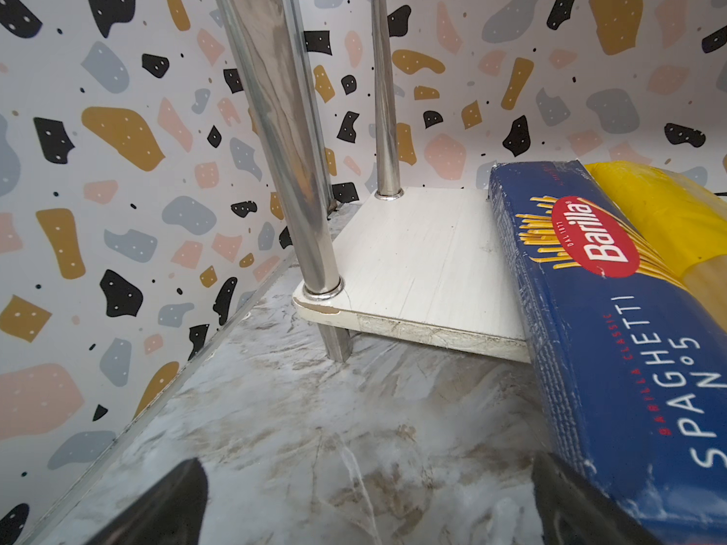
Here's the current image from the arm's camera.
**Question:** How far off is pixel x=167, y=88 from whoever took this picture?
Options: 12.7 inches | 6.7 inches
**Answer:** 12.7 inches

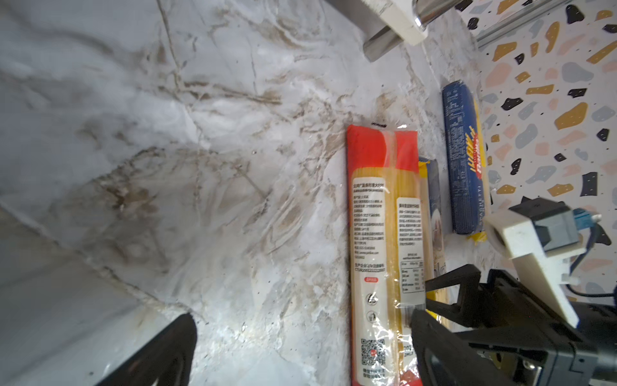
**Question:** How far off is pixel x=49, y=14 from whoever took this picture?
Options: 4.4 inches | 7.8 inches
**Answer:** 4.4 inches

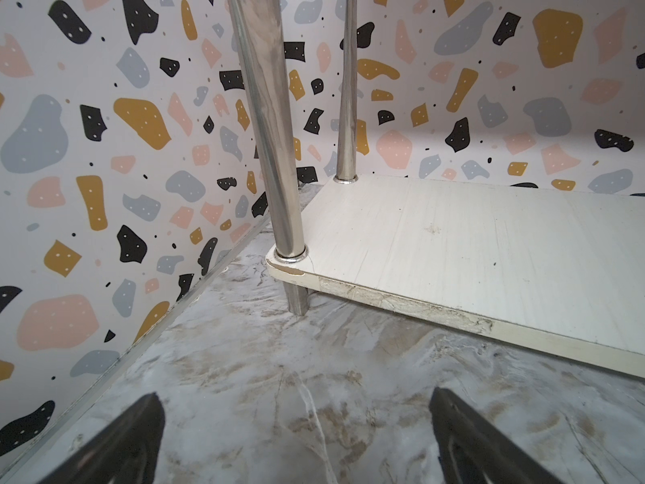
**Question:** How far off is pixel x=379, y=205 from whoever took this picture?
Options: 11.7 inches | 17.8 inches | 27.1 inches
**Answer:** 11.7 inches

